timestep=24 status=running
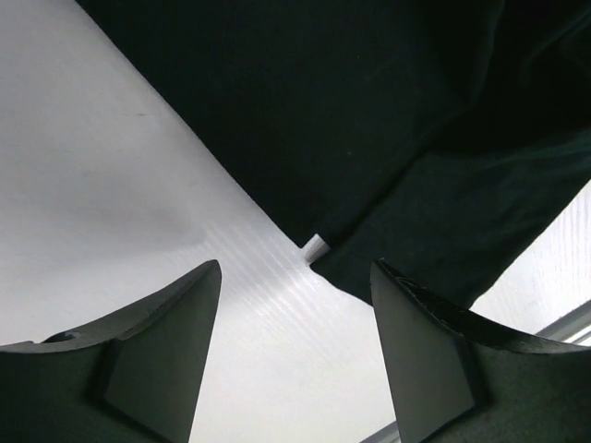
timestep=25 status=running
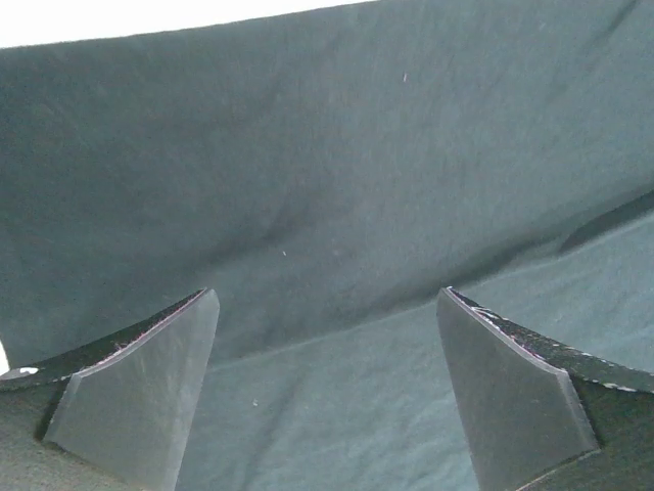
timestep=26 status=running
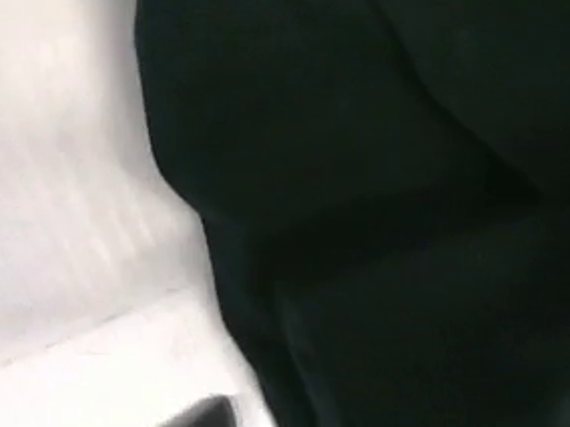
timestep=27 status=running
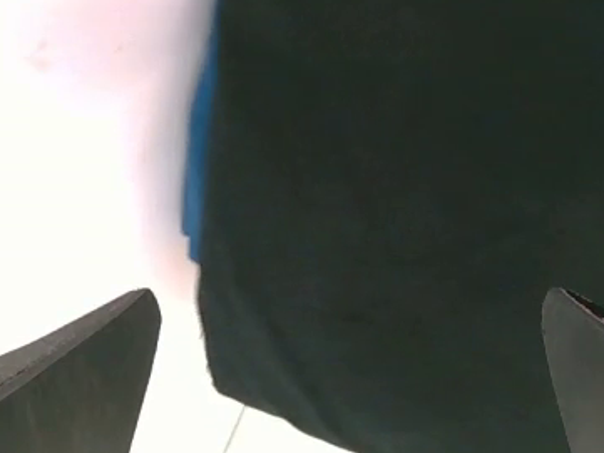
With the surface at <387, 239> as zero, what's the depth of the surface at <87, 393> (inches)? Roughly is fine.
-5in
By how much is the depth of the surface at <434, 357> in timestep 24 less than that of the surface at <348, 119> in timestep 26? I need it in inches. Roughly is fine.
5in
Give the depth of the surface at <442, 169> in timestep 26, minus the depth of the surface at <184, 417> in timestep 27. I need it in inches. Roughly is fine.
-6in
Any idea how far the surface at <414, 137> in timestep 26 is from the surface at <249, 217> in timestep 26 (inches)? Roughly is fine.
2in
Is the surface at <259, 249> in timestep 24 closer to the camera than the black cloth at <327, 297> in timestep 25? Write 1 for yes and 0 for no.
1
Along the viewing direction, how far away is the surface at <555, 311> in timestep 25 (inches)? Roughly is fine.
10in
